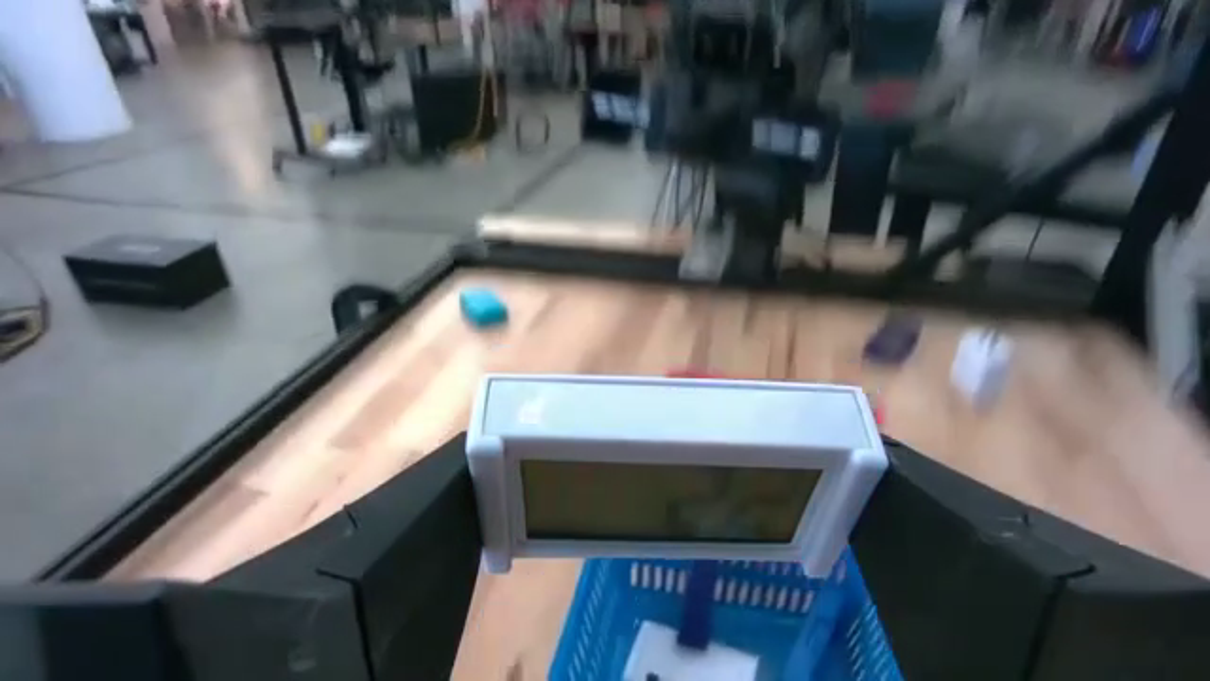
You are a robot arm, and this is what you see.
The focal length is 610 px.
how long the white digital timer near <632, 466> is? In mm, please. Somewhere around 59 mm.
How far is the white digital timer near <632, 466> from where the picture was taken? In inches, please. Roughly 3.5 in.
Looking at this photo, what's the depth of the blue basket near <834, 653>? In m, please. Looks like 0.323 m.
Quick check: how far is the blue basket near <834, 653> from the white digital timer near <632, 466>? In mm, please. Around 299 mm, point to point.
